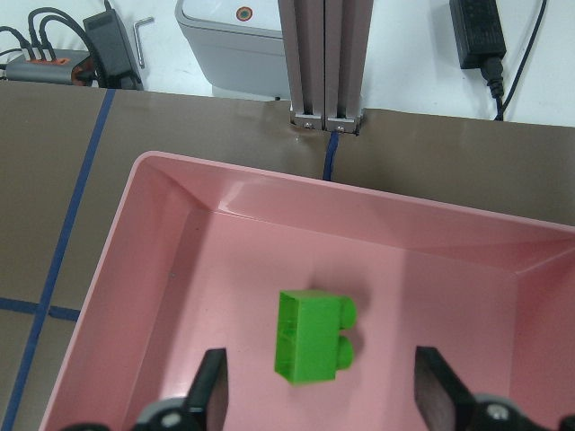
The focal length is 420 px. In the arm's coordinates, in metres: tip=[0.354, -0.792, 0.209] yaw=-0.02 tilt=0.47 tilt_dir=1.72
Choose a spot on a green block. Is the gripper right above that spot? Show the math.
Green block: at (312, 350)
Spot straight below the gripper: (325, 371)
Offset right in the image ≈ -0.008 m
Offset up in the image ≈ 0.014 m
Image right, in the arm's axes = (cos(yaw), sin(yaw)) = (cos(-0.02), sin(-0.02)) = (1.000, -0.020)
Image up, in the arm's axes = (-sin(yaw), cos(yaw)) = (0.020, 1.000)
Move = offset right × image right + offset up × image up = -0.008 × (1.000, -0.020) + 0.014 × (0.020, 1.000) = (-0.008, 0.014) m
New position = tip + move = (0.354, -0.792) + (-0.008, 0.014) = (0.346, -0.778) m
Distance to move = √((-0.008)² + 0.014²) = 0.016 m
Lined up (within 0.02 m)? 0.016 < 0.02, so yes
